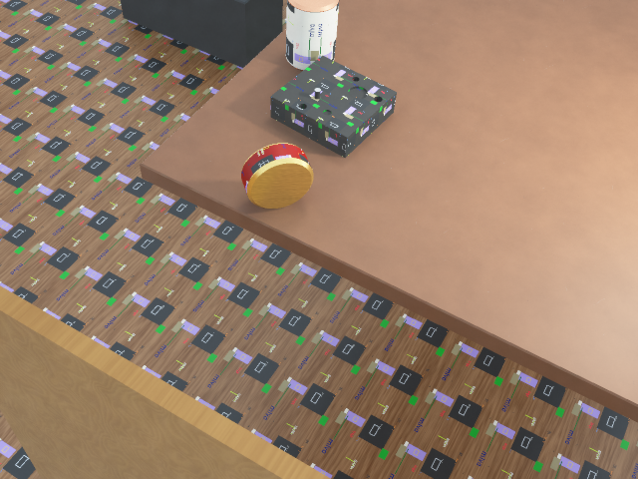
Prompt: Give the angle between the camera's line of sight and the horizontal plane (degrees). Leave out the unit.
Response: 50

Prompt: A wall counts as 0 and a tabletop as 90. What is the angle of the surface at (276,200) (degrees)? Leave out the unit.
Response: 0

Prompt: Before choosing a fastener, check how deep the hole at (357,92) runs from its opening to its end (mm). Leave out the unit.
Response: 4

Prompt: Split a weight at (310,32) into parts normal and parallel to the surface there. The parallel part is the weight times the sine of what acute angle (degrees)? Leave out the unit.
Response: 90

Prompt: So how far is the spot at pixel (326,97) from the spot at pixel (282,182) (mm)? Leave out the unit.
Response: 185

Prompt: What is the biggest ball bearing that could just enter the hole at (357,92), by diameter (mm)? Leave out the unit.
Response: 27

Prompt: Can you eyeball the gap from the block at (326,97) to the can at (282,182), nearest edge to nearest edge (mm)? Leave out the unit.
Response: 75

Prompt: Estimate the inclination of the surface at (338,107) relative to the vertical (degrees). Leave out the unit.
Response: 90

